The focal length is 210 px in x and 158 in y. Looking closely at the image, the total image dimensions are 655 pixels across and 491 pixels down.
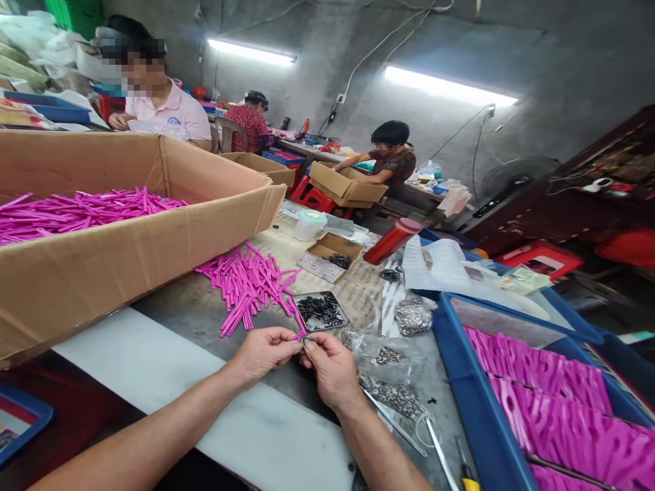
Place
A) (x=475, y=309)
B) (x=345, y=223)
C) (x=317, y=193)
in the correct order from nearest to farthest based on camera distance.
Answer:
(x=475, y=309)
(x=345, y=223)
(x=317, y=193)

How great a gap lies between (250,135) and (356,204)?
53.54 inches

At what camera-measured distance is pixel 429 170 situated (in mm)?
2414

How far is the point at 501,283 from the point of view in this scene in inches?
32.19

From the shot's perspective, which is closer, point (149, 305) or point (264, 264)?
point (149, 305)

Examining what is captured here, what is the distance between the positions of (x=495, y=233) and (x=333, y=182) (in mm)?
1934

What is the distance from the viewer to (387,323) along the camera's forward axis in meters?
0.489

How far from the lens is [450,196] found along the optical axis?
2.104 m

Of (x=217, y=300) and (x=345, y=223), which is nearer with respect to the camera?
(x=217, y=300)

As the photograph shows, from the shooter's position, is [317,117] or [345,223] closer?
[345,223]

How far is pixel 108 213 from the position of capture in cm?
33.9

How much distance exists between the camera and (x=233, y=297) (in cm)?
36.9

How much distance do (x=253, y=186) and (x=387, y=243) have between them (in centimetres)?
41.0

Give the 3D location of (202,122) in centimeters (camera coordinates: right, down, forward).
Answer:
(-61.3, -80.4, 95.9)

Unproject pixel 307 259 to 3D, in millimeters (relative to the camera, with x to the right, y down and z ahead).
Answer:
(-49, 46, 513)

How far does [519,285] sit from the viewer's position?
0.803 metres

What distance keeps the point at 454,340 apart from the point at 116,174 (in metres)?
0.807

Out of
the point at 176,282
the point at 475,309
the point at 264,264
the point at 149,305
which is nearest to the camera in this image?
the point at 149,305

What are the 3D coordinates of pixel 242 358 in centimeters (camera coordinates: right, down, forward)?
(-10.3, 18.5, 24.4)

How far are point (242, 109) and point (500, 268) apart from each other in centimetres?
237.2

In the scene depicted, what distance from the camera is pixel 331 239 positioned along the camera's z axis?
645 mm

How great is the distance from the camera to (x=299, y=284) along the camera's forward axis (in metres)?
0.486

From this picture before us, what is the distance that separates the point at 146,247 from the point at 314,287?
0.367 m
